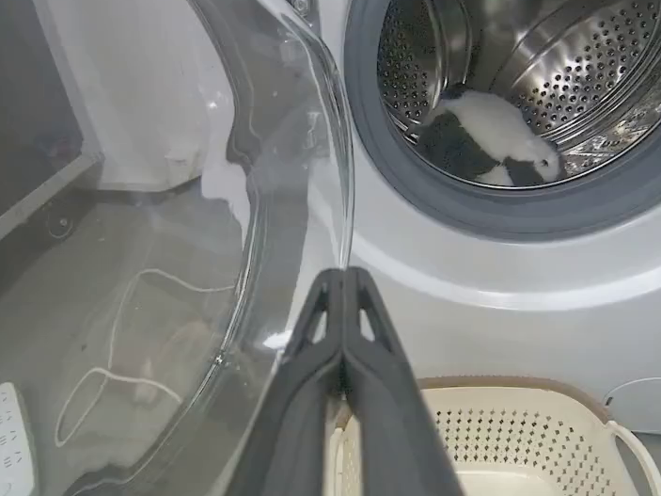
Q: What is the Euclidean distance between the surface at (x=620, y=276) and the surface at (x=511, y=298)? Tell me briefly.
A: I get 11.1 centimetres.
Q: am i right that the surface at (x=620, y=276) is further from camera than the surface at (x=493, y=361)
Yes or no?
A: No
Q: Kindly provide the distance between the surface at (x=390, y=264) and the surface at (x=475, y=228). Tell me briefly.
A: I get 10.0 centimetres.
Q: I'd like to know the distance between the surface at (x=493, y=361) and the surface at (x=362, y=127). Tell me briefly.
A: Straight line: 32.6 centimetres.
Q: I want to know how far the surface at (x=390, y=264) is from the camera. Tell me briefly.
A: Looks like 51.1 centimetres.
